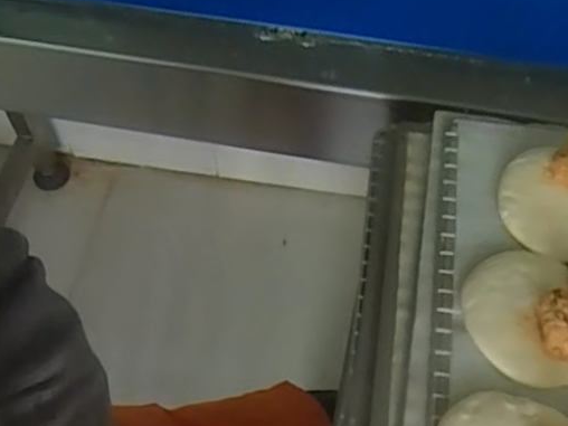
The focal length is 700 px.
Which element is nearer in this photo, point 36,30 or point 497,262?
point 497,262

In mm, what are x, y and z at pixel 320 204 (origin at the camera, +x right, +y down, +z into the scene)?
(76, -18, 1461)

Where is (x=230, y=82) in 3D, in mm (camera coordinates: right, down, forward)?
(-47, -117, 635)

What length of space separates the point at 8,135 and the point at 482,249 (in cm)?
132.6

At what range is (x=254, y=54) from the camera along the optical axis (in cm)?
63.0

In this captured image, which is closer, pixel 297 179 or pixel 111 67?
pixel 111 67

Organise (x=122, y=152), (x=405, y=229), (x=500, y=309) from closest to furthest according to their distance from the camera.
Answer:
(x=500, y=309) < (x=405, y=229) < (x=122, y=152)

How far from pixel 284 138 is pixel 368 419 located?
13.23 inches

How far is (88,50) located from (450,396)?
0.441 m

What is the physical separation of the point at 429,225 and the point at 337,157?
23.6 centimetres

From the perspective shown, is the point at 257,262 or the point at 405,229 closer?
the point at 405,229

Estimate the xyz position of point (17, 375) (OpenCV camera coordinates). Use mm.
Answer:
(-116, 70, 298)

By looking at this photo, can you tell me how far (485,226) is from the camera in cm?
46.2

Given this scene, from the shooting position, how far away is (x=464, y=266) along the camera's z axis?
1.477 feet

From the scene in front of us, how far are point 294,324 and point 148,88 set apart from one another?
0.784 m

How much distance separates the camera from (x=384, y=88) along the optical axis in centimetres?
60.1

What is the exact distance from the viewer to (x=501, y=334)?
0.419 metres

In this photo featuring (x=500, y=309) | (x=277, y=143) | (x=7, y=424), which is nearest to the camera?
(x=7, y=424)

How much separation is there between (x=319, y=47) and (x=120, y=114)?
0.213 meters

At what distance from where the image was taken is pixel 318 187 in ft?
4.801

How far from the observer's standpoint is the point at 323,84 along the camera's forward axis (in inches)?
24.19

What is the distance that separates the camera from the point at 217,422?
61.7 cm

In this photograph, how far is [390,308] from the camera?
45.2 centimetres
